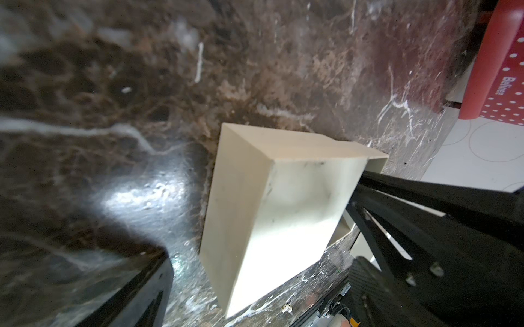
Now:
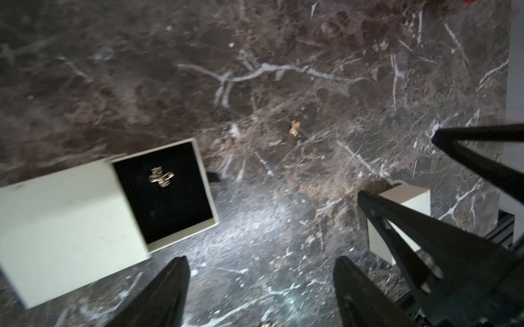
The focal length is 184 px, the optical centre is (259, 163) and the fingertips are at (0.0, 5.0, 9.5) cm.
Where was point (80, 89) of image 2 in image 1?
[341, 36]
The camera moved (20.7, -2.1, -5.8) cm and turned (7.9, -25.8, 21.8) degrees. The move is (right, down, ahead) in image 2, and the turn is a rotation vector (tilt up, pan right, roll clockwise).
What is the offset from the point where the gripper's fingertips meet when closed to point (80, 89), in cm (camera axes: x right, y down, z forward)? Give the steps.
Same point in image 1: (341, 36)
Lens distortion: small
Corrected for the turn = (341, 36) rotated by (-7.9, 25.8, -21.8) degrees = (386, 0)
Disparity in x = 386 - 80 = 306 px
Pixels from centre = 386 - 259 = 127 px
Depth = (focal length * move right - pixels from centre * move ahead) / disparity = (184 * 20.7 - 127 * (-5.8)) / 306 = (3808.8 - (-736.6)) / 306 = 4545.4 / 306 = 14.9 cm
Right of the camera ≈ -14.6 cm
Down from the camera ≈ -5.7 cm
From the fingertips = (right, down, depth) - fingertips = (-14.6, -5.7, 14.9) - (0.0, 5.0, 9.5) = (-14.6, -10.7, 5.4) cm
Between the fingers? no
